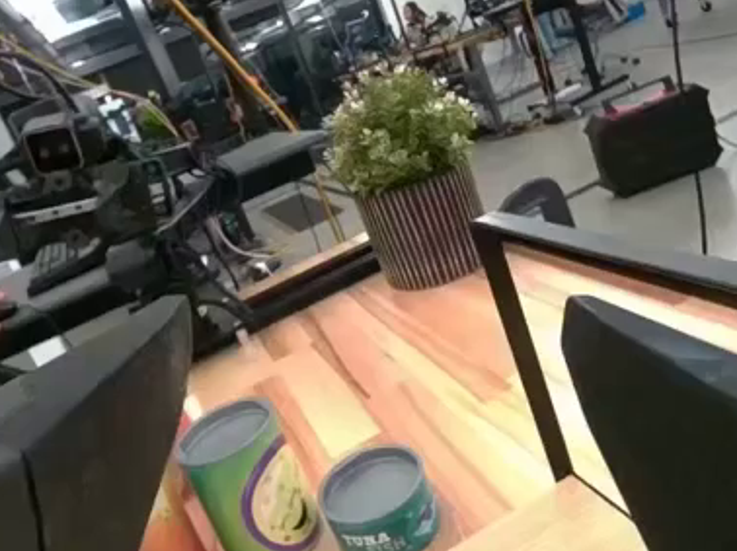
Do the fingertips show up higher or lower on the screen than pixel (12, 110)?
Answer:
lower
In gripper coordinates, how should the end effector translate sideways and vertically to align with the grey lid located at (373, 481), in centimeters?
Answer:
right: 1.7 cm; down: 22.5 cm
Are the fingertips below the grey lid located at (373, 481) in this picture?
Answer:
no
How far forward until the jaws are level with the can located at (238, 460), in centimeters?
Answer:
18.7 cm
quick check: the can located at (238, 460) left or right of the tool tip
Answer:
left
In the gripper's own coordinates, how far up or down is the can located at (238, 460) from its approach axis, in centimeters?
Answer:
down: 20.1 cm
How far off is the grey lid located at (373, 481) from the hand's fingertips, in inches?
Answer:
11.8 in
